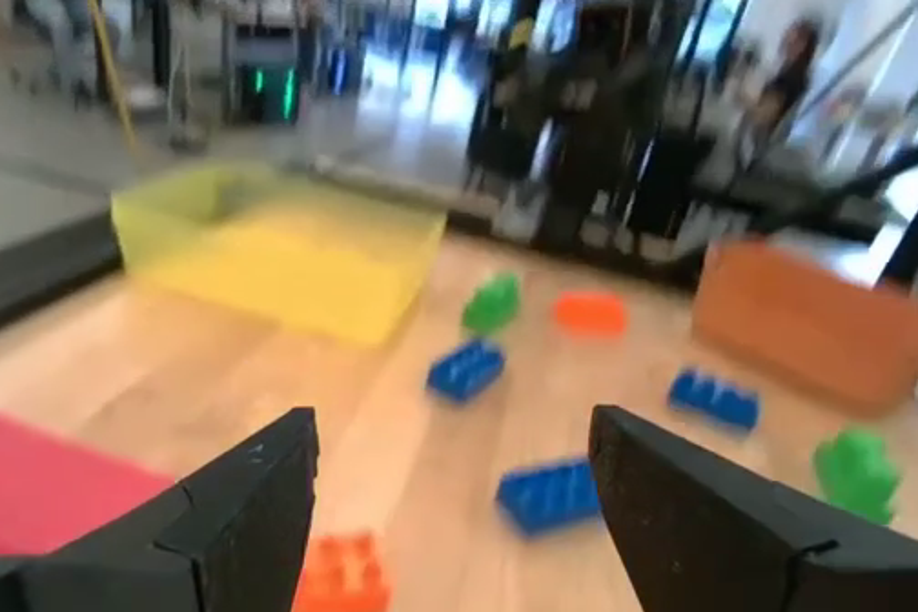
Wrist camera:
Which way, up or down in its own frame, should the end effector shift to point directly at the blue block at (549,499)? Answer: Down
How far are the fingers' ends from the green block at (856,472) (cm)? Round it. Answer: 40 centimeters
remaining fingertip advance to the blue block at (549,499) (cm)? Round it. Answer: 18 centimeters
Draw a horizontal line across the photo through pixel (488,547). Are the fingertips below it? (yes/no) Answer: No
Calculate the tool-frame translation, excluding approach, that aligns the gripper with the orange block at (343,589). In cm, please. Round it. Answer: 3 centimeters to the left, 14 centimeters down
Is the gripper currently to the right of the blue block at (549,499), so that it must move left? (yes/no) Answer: No
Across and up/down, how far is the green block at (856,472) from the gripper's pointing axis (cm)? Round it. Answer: 28 centimeters to the right, 16 centimeters down
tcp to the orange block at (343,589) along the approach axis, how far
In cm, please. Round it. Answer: 11 centimeters
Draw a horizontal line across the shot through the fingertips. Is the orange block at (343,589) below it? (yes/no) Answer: Yes
